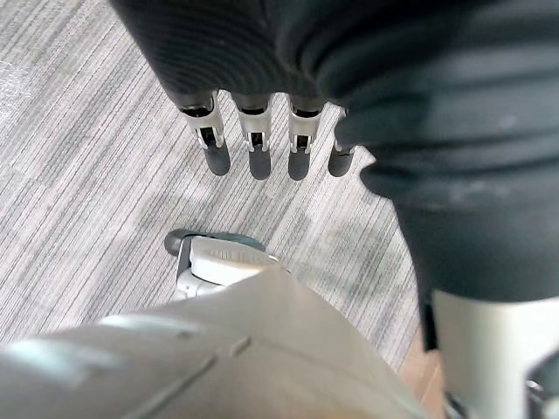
Please tell me the depth of point column 431, row 113 as seen from the camera.
About 43 mm.
how far away is point column 35, row 87 from the camera in this shot
About 464 mm.
How far is point column 53, row 274 from me, looking through this camera?
About 466 mm.
Which lies at the greater depth: point column 526, row 250 or point column 30, row 151?
Point column 30, row 151.
